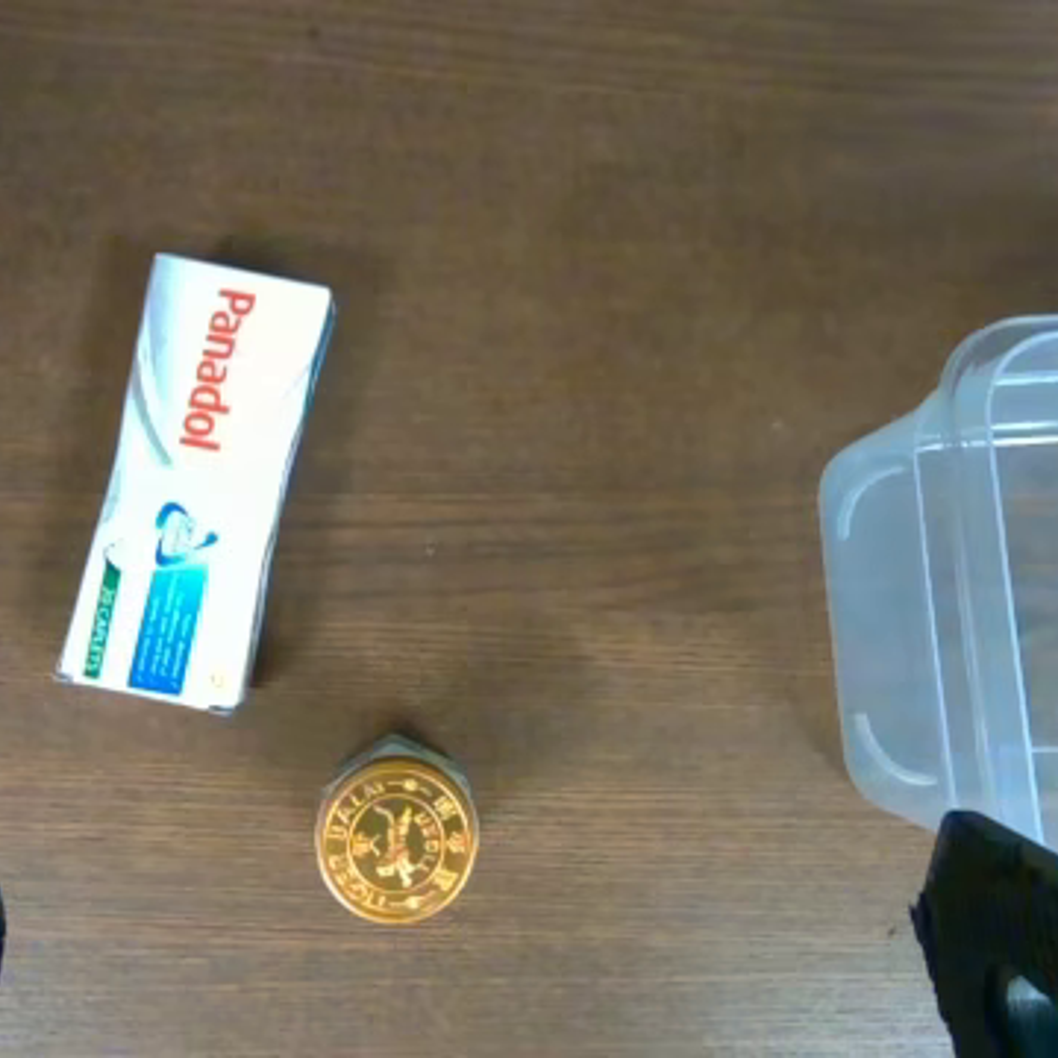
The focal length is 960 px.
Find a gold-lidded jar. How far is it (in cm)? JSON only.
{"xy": [398, 824], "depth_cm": 23.1}
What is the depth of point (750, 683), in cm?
29.4
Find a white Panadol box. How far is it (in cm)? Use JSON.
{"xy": [236, 324], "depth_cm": 26.7}
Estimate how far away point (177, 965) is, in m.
0.273
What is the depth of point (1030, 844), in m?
0.083
